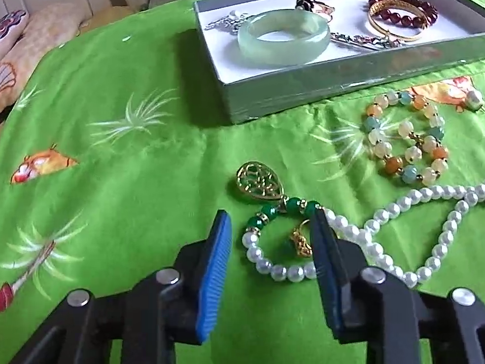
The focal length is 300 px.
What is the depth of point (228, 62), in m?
0.242
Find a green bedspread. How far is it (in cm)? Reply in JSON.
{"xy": [134, 175], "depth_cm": 17.3}
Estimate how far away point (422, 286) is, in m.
0.115
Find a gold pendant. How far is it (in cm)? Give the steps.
Pixel: (260, 183)
Edges: (242, 193), (276, 174)
Size in pixels = sqrt((276 - 242)^2 + (193 - 174)^2) = 39 px
True size ≈ 2.1 cm
Depth = focal length * true size / size in pixels = 300 * 2.1 / 39 = 16.2 cm
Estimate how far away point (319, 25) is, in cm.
23.7
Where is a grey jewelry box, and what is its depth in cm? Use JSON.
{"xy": [371, 77], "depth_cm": 19.9}
